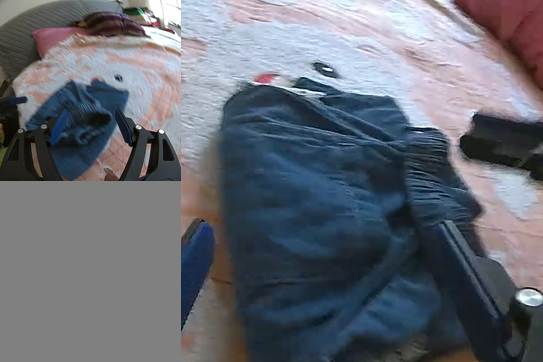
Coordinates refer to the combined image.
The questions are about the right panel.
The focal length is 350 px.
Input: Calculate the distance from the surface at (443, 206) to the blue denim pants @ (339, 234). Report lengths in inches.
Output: They're about 2.5 in apart.
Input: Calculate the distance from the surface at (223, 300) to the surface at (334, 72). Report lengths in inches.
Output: They're about 10.9 in apart.
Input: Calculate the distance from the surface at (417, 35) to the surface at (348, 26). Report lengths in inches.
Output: They're about 6.1 in apart.
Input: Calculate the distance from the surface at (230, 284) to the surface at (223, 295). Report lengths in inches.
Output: They're about 0.3 in apart.
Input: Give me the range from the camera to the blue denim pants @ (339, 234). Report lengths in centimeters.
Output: Somewhere near 17.5 cm.
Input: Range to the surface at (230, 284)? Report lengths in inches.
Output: It's roughly 7.0 in from the lens.
